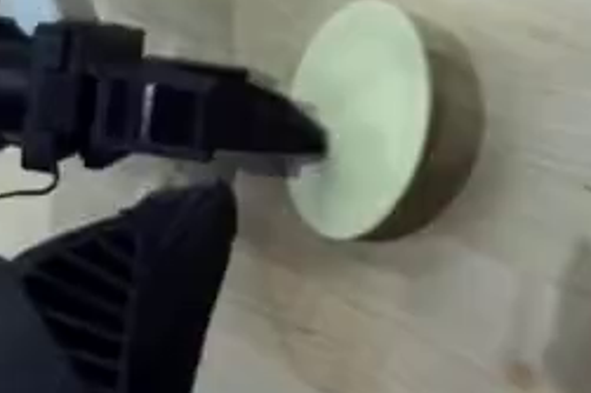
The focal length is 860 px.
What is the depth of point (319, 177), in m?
0.418
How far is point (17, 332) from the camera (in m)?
0.134
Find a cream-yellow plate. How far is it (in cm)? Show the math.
Pixel: (359, 88)
Edge pixels: (361, 1), (361, 236)
Size in the image = 236 − 1 = 235 px
Physical size ≈ 11.3 cm
Depth = focal length × physical size ÷ size in the image = 860 × 11.3 ÷ 235 = 41.4 cm
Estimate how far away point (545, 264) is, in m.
0.370
